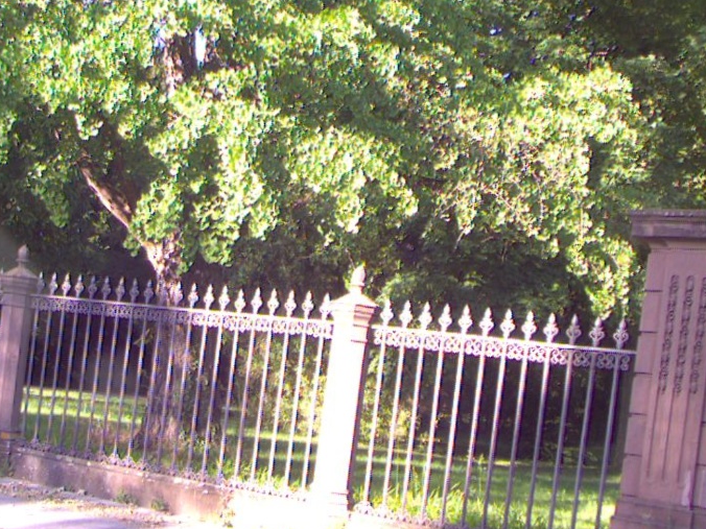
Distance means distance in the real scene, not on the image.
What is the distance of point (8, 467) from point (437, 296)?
616 inches

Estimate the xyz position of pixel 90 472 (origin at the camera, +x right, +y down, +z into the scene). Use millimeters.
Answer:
(-2461, 1863, 9306)

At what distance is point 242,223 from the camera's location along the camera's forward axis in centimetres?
971

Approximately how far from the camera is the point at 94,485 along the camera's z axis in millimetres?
9265

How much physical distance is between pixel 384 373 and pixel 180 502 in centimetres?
219

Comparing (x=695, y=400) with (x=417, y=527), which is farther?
(x=417, y=527)

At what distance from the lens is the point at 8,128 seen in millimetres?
9704

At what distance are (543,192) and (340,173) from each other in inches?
89.3

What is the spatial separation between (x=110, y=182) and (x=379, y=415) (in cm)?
615

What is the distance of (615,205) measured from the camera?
13535 mm

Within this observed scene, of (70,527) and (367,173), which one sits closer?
(70,527)

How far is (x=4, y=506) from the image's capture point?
839cm

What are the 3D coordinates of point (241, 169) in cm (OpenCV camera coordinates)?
(-91, -73, 838)

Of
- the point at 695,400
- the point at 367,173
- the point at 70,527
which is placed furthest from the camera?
the point at 367,173

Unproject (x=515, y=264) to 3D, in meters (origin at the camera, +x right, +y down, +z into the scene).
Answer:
(3.60, 0.05, 24.16)

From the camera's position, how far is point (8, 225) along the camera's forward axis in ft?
90.0

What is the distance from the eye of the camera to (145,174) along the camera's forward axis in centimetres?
1125

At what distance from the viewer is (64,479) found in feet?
31.0

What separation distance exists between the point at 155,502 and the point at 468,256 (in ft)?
53.1

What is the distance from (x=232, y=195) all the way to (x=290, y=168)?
28.9 inches

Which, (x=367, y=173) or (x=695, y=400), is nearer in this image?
(x=695, y=400)

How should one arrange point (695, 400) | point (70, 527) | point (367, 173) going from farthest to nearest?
point (367, 173) → point (70, 527) → point (695, 400)

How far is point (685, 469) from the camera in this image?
23.5ft
